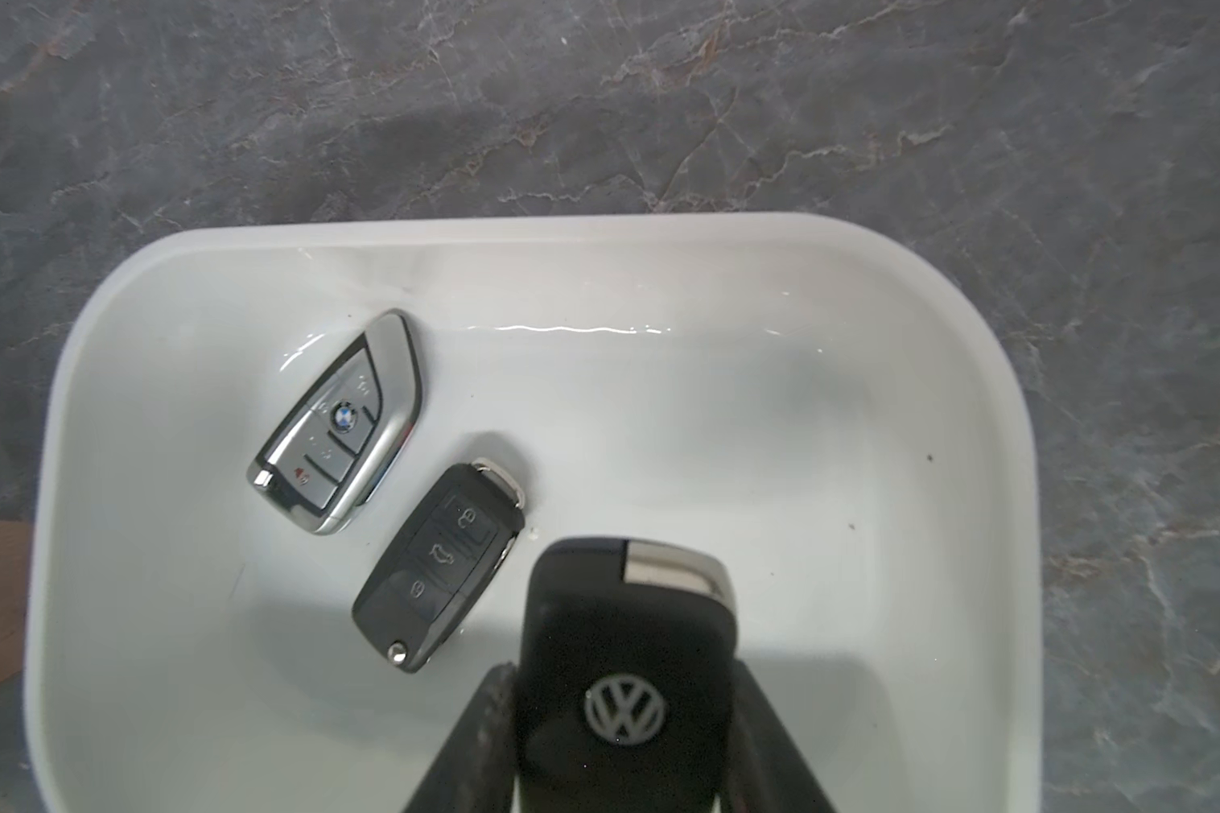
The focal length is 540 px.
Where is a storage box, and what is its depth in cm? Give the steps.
Position in the image: (528, 230)
Opposite edges: (36, 533), (1037, 533)
Size in pixels = 1037 - 36 = 1001 px
Physical size: about 24.9 cm
Distance from the camera = focal length * physical size / size in pixels = 540 * 24.9 / 1001 = 13.4 cm
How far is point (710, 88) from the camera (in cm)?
18.6
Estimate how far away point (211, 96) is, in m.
0.23
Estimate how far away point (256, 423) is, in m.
0.20
